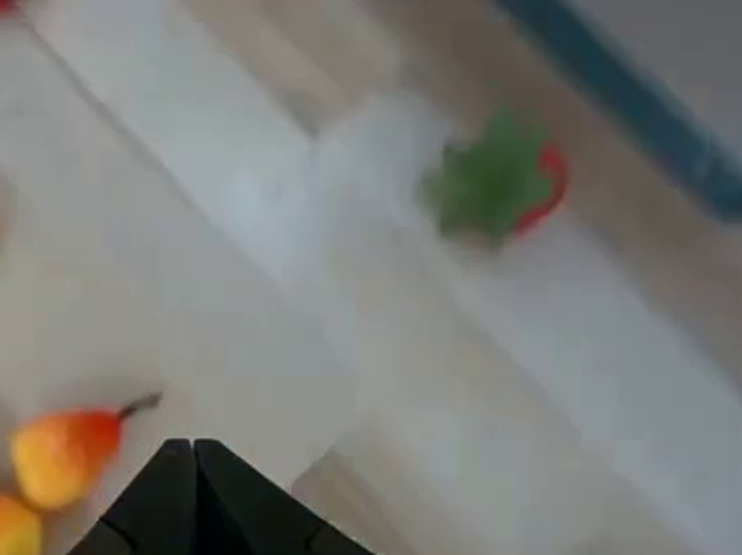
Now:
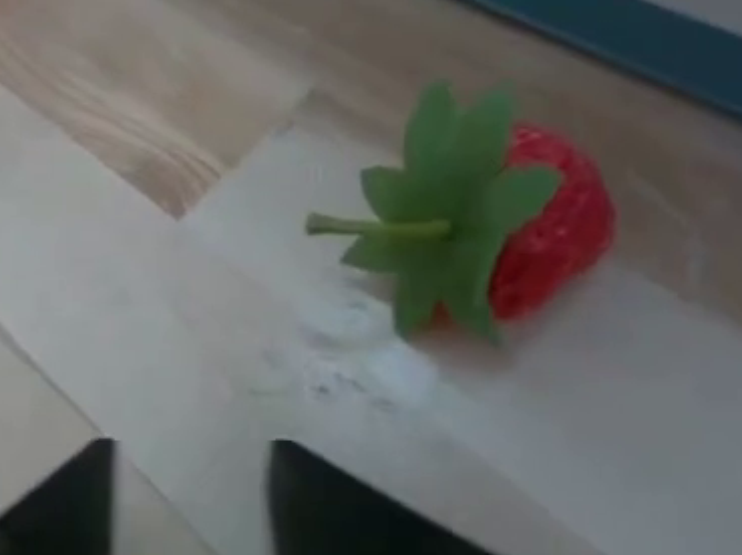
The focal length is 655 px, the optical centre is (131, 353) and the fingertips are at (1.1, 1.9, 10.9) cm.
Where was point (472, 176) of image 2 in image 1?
[516, 169]
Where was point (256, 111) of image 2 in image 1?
[369, 70]
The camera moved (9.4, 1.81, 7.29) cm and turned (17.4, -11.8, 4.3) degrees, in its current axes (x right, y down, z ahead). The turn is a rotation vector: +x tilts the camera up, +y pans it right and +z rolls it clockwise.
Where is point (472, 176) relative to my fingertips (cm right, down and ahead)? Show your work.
Same point in image 1: (516, 169)
Lens distortion: small
Corrected for the turn = (516, 169) rotated by (-17.4, 11.8, -4.3) degrees = (690, 324)
Disparity in x = 690 - 472 = 218 px
Pixels from centre = 690 - 131 = 559 px
Depth = (focal length * move right - pixels from centre * move ahead) / disparity = (655 * 9.4 - 559 * 7.29) / 218 = (6157 - 4075.11) / 218 = 2081.89 / 218 = 9.5 cm
Right of the camera = (x - centre x) * depth / focal length = (472 - 131) * 9.5 / 655 = 4.9 cm
Down from the camera = (y - centre y) * depth / focal length = (176 - 353) * 9.5 / 655 = -2.6 cm
From the fingertips = (right, down, depth) - fingertips = (4.9, -2.6, 9.5) - (1.1, 1.9, 10.9) = (3.8, -4.5, -1.4) cm
Is that point where the fingertips would close? no
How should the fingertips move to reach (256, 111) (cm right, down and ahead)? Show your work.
Same point in image 1: (369, 70)
Lens distortion: small
Corrected for the turn = (369, 70) rotated by (-17.4, 11.8, -4.3) degrees = (492, 248)
Disparity in x = 492 - 256 = 236 px
Pixels from centre = 492 - 131 = 361 px
Depth = (focal length * move right - pixels from centre * move ahead) / disparity = (655 * 9.4 - 361 * 7.29) / 236 = (6157 - 2631.69) / 236 = 3525.31 / 236 = 14.9 cm
Right of the camera = (x - centre x) * depth / focal length = (256 - 131) * 14.9 / 655 = 2.8 cm
Down from the camera = (y - centre y) * depth / focal length = (111 - 353) * 14.9 / 655 = -5.5 cm
From the fingertips = (right, down, depth) - fingertips = (2.8, -5.5, 14.9) - (1.1, 1.9, 10.9) = (1.7, -7.4, 4.0) cm
Is that point where the fingertips would close? no
